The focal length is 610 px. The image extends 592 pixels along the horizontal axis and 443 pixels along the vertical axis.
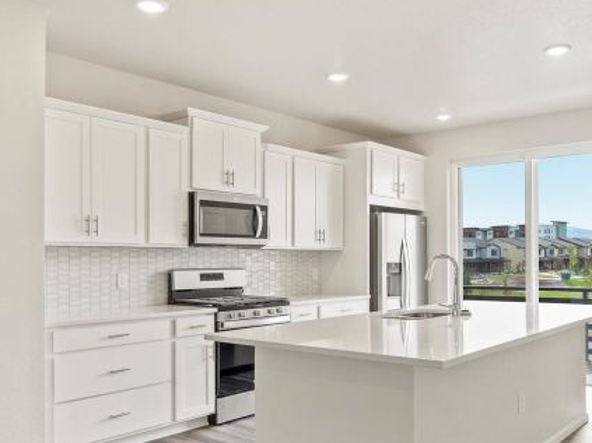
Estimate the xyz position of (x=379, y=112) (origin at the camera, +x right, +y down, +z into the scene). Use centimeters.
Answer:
(79, -100, 567)

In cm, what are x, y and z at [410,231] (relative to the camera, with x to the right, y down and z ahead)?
(118, 10, 616)

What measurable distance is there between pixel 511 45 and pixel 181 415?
3.24 metres

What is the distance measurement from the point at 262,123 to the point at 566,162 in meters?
2.87

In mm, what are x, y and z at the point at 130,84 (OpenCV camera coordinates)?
(-1186, -988, 4642)

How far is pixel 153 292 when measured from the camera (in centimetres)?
461

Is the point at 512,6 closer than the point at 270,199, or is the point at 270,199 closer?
the point at 512,6

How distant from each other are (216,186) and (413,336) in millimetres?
2356

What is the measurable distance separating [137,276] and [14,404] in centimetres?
144

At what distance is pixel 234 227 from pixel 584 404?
2.92 meters

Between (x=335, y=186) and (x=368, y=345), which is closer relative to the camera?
(x=368, y=345)

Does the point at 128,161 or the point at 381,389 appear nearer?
the point at 381,389

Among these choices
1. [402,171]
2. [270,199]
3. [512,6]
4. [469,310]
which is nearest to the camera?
[512,6]

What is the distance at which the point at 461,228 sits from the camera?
252 inches

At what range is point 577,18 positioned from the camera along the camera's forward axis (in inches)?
134

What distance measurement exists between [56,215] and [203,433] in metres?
1.73

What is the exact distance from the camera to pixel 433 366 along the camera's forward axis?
6.98 feet

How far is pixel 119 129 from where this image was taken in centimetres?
412

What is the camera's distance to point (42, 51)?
345cm

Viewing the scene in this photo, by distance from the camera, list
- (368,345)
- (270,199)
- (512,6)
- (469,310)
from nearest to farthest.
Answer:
1. (368,345)
2. (512,6)
3. (469,310)
4. (270,199)

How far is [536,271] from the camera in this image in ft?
18.9

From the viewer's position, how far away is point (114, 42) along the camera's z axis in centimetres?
398

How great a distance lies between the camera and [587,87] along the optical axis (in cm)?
475
